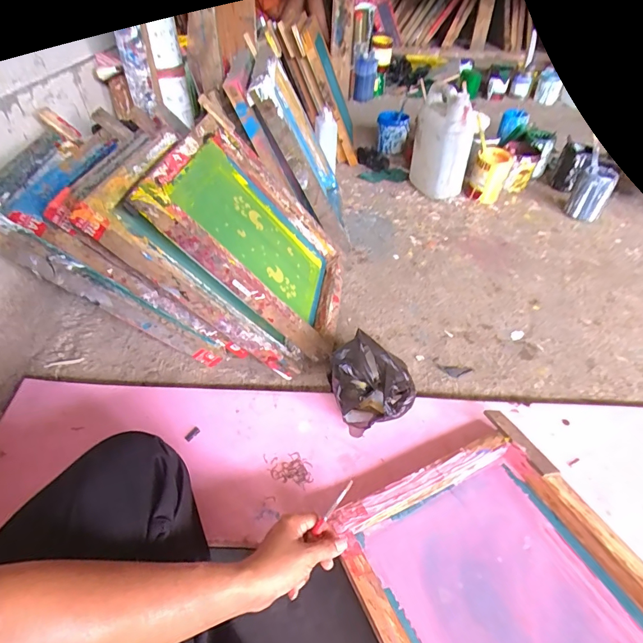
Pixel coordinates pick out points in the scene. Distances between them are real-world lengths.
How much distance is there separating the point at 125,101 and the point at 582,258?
1218 millimetres

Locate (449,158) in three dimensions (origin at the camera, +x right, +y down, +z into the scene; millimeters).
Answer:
(371, -474, 1176)

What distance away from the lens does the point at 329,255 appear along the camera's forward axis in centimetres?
102.1

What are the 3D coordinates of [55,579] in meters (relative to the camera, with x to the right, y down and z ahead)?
(-0.232, 0.225, 0.353)

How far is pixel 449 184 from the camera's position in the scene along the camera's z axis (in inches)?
49.29

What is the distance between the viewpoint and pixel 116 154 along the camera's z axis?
2.436 ft

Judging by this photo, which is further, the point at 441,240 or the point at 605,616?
the point at 441,240

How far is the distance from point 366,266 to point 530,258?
1.442 feet

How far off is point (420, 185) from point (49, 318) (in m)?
1.111

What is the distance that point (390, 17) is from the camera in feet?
7.267

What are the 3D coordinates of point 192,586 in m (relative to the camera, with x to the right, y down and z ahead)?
(-0.132, 0.271, 0.414)

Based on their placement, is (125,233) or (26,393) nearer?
(125,233)

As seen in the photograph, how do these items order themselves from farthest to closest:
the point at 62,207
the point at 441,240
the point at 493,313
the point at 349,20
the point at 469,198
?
1. the point at 349,20
2. the point at 469,198
3. the point at 441,240
4. the point at 493,313
5. the point at 62,207

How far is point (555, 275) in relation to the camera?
1028 millimetres

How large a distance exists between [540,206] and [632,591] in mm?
1071

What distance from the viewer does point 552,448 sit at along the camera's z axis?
689mm

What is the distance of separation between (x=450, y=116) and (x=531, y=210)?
1.301ft

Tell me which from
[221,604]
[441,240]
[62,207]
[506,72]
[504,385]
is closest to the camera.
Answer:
[221,604]

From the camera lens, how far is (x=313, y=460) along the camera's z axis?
673 millimetres

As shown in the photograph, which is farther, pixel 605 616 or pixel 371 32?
pixel 371 32

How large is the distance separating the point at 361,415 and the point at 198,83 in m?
0.778

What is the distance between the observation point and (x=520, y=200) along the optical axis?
131.0 centimetres

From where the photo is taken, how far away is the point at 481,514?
1.981 feet
